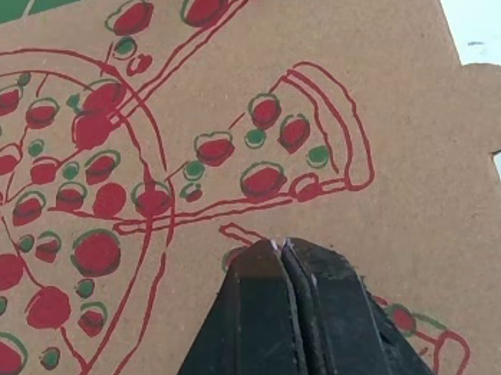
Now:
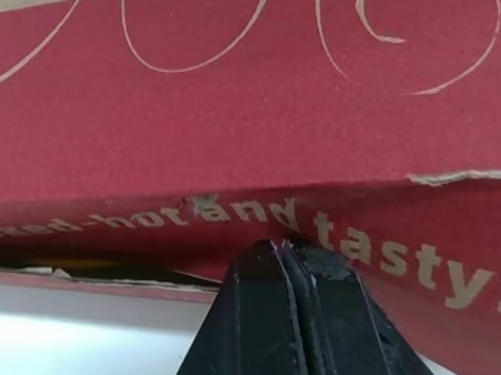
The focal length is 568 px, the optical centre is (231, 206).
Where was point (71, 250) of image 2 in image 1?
out of view
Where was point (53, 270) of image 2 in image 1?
out of view
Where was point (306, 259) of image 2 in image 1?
on the gripper
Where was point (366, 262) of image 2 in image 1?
out of view
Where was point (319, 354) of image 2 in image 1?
on the gripper
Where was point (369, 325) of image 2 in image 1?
on the gripper
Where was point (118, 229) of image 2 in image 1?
out of view
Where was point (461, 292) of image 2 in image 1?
out of view
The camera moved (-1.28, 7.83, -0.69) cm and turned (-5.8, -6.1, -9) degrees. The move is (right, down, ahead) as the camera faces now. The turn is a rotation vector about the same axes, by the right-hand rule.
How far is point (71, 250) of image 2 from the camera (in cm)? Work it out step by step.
Match in image 1: out of view, so can't triangulate
Depth by eye ≈ 12.5 cm
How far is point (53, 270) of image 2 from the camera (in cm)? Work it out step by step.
Match in image 1: out of view, so can't triangulate
Depth by eye ≈ 13.5 cm
